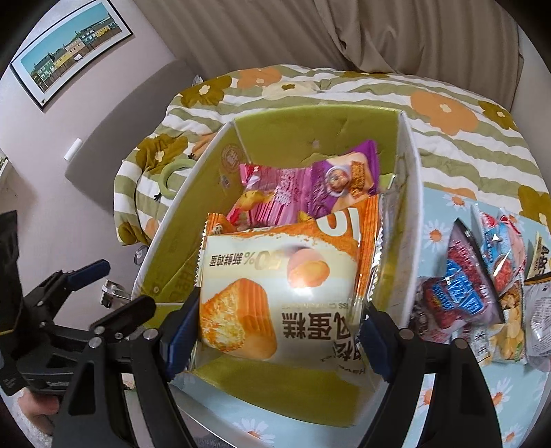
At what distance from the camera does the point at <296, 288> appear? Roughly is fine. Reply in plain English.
The range from the camera to the point at <296, 288> is 85 mm.

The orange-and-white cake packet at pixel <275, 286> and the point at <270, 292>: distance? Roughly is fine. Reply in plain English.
Straight-line distance, the orange-and-white cake packet at pixel <275, 286> to the point at <270, 292>: 4 mm.

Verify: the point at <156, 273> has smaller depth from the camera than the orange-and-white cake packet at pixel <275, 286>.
No

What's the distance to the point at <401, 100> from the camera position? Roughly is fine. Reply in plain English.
The point at <401, 100> appears at a camera distance of 589 mm.

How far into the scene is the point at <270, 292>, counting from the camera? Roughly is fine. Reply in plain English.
The point at <270, 292> is at a depth of 87 mm.

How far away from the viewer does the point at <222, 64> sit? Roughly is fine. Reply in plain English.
The camera depth at the point at <222, 64> is 1042 mm.

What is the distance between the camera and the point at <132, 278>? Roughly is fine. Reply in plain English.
Seen from the camera, the point at <132, 278> lies at a depth of 1142 mm.

